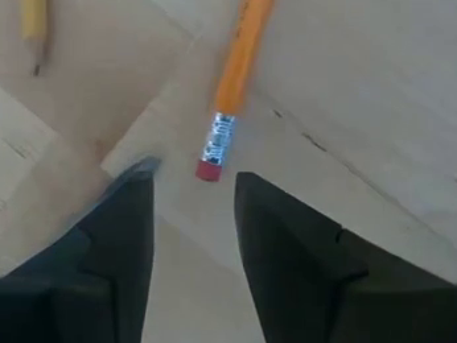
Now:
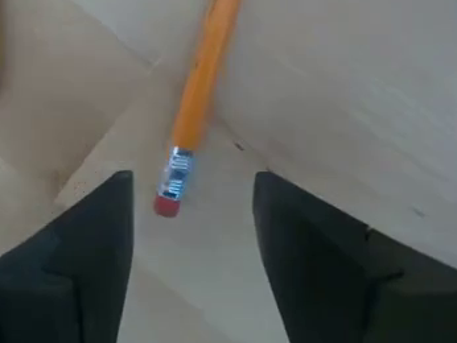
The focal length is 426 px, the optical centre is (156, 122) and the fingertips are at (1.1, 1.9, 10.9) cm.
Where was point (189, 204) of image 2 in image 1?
[231, 168]
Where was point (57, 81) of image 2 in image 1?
[102, 52]
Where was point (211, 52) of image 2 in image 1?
[252, 23]
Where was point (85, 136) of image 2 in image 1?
[129, 106]
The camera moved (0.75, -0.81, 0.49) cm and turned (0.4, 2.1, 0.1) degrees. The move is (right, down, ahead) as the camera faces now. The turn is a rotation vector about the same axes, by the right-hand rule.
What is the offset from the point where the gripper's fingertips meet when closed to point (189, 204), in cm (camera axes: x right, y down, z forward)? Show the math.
Match in image 1: (231, 168)
Lens distortion: small
Corrected for the turn = (231, 168) rotated by (-0.4, -2.1, -0.1) degrees = (215, 171)
Disparity in y = 171 - 204 = -33 px
Pixels from centre = 171 - 122 = 49 px
Depth = (focal length * move down - pixels from centre * move ahead) / disparity = (426 * (-0.81) - 49 * 0.49) / (-33) = (-345.06 - 24.01) / (-33) = -369.07 / (-33) = 11.2 cm
Right of the camera = (x - centre x) * depth / focal length = (189 - 156) * 11.2 / 426 = 0.9 cm
Down from the camera = (y - centre y) * depth / focal length = (204 - 122) * 11.2 / 426 = 2.2 cm
From the fingertips = (right, down, depth) - fingertips = (0.9, 2.2, 11.2) - (1.1, 1.9, 10.9) = (-0.2, 0.3, 0.3) cm
Between the fingers? yes
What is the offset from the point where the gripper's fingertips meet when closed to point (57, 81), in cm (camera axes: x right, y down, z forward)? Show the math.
Match in image 1: (102, 52)
Lens distortion: small
Corrected for the turn = (102, 52) rotated by (-0.4, -2.1, -0.1) degrees = (86, 55)
Disparity in x = 86 - 57 = 29 px
Pixels from centre = 86 - 156 = -70 px
Depth = (focal length * move right - pixels from centre * move ahead) / disparity = (426 * 0.75 - (-70) * 0.49) / 29 = (319.5 - (-34.3)) / 29 = 353.8 / 29 = 12.2 cm
Right of the camera = (x - centre x) * depth / focal length = (57 - 156) * 12.2 / 426 = -2.8 cm
Down from the camera = (y - centre y) * depth / focal length = (81 - 122) * 12.2 / 426 = -1.2 cm
From the fingertips = (right, down, depth) - fingertips = (-2.8, -1.2, 12.2) - (1.1, 1.9, 10.9) = (-3.9, -3.1, 1.3) cm
Between the fingers? no
